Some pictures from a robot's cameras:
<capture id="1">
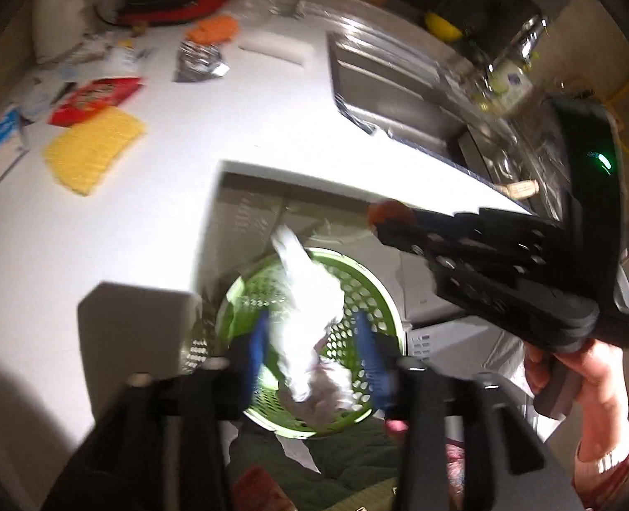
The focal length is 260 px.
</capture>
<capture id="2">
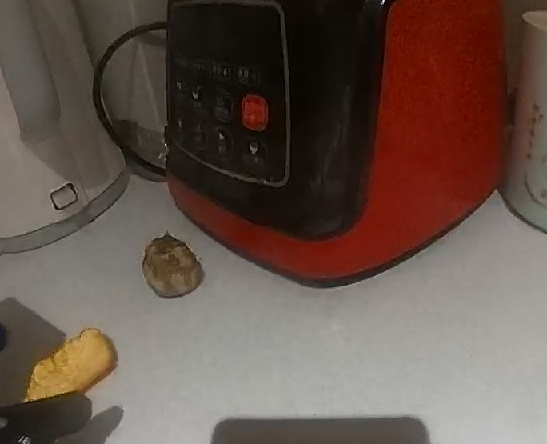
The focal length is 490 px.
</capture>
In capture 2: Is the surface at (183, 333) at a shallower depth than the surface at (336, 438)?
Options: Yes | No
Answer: No
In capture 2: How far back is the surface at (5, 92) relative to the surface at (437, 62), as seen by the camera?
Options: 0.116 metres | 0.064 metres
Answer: 0.064 metres
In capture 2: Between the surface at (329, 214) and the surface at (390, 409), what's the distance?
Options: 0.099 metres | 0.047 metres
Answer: 0.099 metres
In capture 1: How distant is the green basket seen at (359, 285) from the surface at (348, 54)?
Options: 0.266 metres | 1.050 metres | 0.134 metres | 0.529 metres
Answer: 0.529 metres
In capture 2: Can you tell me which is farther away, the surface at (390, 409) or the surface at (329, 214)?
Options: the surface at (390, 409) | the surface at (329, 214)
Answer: the surface at (329, 214)
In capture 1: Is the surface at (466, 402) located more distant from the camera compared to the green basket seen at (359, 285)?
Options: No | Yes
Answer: No
